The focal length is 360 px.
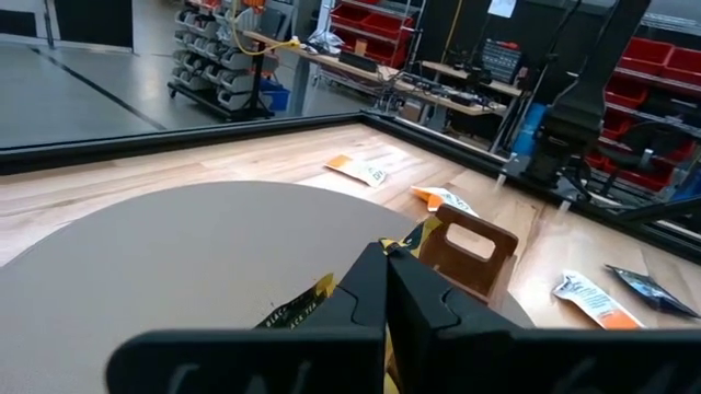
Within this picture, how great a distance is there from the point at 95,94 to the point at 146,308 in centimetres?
342.2

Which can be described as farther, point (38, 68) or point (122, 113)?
point (38, 68)

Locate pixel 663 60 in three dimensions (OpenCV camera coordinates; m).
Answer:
(2.952, -1.329, 3.345)

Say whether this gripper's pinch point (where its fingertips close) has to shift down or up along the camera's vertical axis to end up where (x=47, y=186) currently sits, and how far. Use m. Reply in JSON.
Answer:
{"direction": "up", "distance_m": 0.031}

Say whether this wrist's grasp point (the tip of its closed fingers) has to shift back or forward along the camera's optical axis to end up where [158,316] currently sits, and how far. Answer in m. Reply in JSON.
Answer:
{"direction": "forward", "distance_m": 0.105}

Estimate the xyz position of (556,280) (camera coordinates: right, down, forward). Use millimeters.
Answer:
(215, 85, 372)

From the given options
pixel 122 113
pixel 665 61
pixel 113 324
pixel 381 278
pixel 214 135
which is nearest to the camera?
pixel 381 278

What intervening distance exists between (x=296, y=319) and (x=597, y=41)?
23.48 inches

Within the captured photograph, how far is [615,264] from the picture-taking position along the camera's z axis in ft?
1.445

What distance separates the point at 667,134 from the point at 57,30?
19.307 feet

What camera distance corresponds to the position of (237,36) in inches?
103.12

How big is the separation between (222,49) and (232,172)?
2.787m

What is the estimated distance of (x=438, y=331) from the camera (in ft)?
0.191

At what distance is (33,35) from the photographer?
350.1 cm

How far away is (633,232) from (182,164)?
2.133 ft

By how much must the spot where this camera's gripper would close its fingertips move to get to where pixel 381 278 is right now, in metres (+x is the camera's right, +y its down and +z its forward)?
(-0.004, -0.002, -0.030)

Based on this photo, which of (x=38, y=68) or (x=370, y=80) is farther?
(x=38, y=68)

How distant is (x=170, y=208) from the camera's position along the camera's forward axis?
12.45 inches

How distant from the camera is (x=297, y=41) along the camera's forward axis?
93.32 inches

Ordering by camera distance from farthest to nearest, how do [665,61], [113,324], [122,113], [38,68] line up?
[665,61], [38,68], [122,113], [113,324]

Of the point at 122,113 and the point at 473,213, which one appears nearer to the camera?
the point at 473,213

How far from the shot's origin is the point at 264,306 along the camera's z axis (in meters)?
0.242

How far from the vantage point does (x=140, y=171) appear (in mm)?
362

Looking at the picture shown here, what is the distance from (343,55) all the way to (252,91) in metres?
1.095

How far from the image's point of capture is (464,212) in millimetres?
302

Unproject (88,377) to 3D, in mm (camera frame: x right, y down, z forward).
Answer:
(-132, 88, 174)

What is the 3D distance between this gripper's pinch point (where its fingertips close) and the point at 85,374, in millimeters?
172
